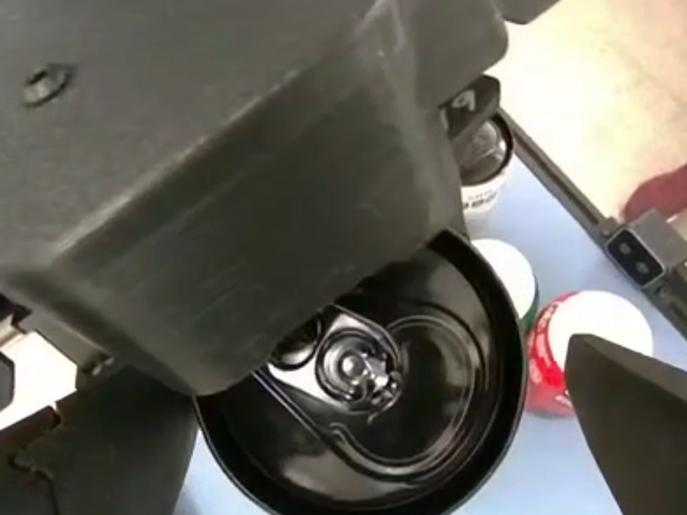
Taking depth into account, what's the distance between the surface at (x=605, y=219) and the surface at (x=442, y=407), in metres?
~0.416 m

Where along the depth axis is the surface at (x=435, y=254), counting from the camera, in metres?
~0.096 m

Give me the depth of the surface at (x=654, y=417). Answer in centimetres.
~8.2 cm

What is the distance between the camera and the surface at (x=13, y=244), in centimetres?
~4.9 cm

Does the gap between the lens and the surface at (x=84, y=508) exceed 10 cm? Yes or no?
no

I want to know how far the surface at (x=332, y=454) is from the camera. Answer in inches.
~3.8 in

